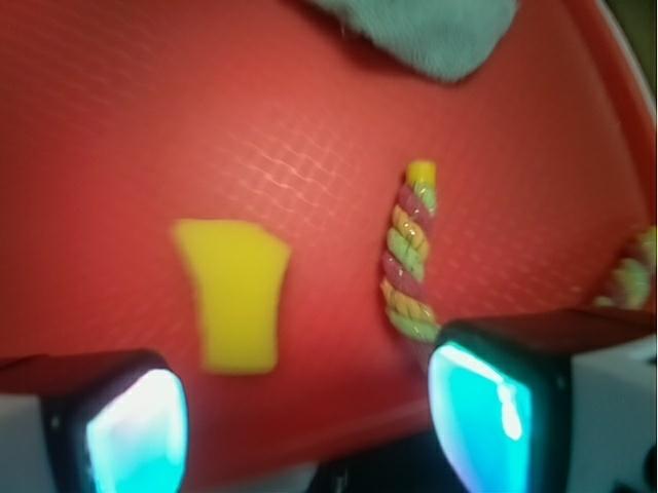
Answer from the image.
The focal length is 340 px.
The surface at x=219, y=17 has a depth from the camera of 161 mm.
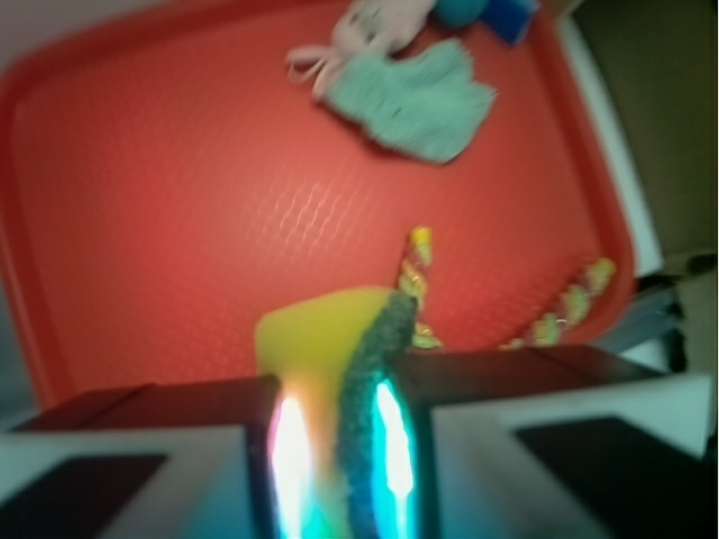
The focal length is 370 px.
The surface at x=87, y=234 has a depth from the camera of 231 mm.
